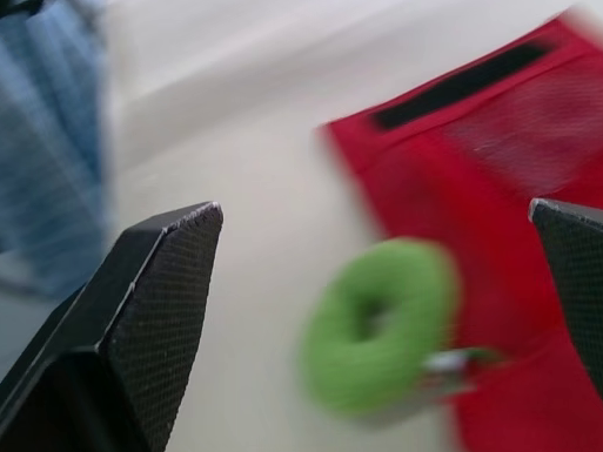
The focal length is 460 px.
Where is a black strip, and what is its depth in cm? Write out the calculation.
Position in the image: (489, 72)
Opposite edges: (380, 125), (546, 44)
Size in the image = √((546 − 380)² + (125 − 44)²) = 185 px
Real size ≈ 11.0 cm
Depth = focal length × real size ÷ size in the image = 460 × 11.0 ÷ 185 = 27.4 cm
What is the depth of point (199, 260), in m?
0.088
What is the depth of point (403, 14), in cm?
34.8
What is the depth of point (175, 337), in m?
0.074
